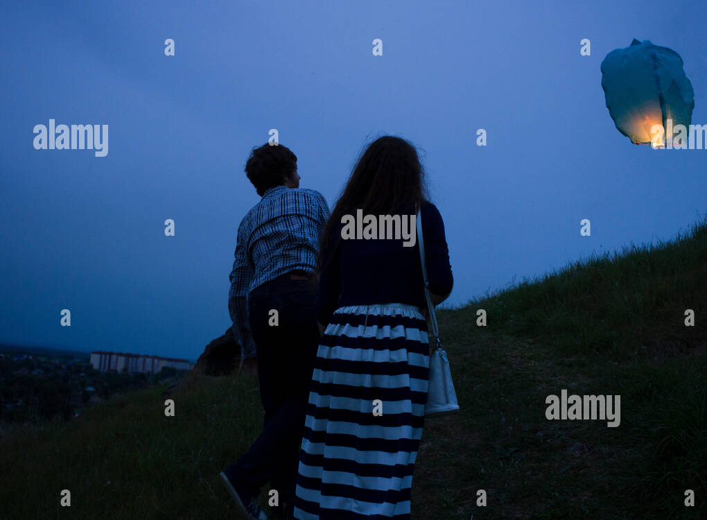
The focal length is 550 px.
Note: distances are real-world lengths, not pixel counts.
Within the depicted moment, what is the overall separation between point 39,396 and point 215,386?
2921 mm

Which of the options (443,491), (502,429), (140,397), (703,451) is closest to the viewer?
(703,451)

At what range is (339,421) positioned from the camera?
2.50 m

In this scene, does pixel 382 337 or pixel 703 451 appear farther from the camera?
pixel 703 451

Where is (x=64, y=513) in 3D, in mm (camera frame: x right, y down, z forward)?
(-2226, 1958, 4385)

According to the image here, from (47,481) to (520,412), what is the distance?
447 centimetres

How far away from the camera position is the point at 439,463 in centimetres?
489

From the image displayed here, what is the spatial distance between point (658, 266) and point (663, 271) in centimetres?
18

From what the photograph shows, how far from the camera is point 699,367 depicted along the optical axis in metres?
4.51

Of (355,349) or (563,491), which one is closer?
(355,349)

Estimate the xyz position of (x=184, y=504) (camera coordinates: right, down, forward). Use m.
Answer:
(-1.29, 1.87, 4.29)

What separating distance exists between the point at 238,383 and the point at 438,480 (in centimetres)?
436

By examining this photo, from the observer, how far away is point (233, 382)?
835 centimetres

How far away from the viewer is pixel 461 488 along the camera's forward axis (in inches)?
170

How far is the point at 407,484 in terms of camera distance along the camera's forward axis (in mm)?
2375

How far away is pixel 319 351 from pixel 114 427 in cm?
523

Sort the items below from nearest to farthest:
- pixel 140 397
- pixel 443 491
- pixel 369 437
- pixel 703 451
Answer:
pixel 369 437, pixel 703 451, pixel 443 491, pixel 140 397

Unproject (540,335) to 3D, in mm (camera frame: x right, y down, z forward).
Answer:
(2544, 1024, 7429)

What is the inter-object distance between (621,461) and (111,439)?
517 centimetres

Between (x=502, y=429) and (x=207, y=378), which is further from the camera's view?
(x=207, y=378)

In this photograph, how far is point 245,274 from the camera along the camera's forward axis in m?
3.67

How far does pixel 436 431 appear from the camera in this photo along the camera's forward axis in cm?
568

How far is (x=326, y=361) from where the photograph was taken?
102 inches
